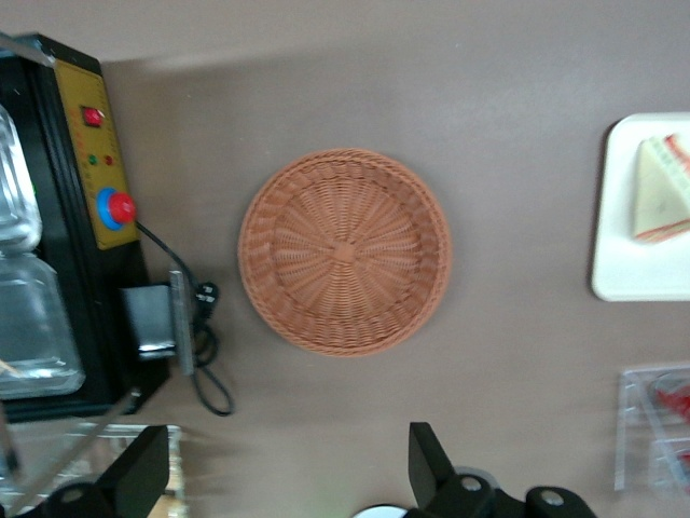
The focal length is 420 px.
1. Give me the range from the camera to the sandwich seen at (663, 190). In centimetres, please.
59.2
2. From where this photo was taken, how far away is the tray seen at (625, 271) in centimetres?
61.9
3. Tell me how far into the scene the spot at (501, 222) sits, measured from the camera. In centimetres, please.
61.4
